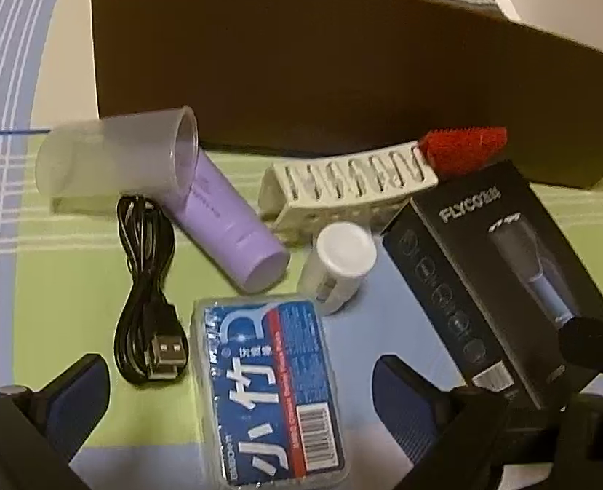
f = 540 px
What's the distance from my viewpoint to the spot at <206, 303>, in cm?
Estimated at 20.8 centimetres.
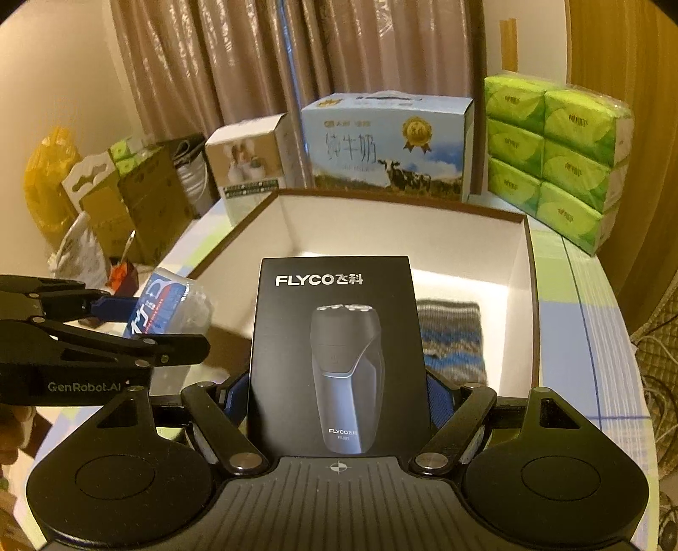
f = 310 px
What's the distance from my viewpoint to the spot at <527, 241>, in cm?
Estimated at 27.2 centimetres.
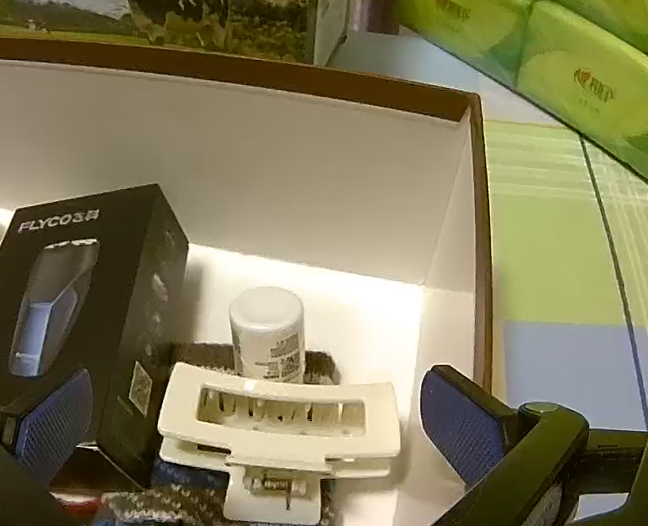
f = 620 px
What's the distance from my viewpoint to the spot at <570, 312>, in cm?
Estimated at 29.7 centimetres.
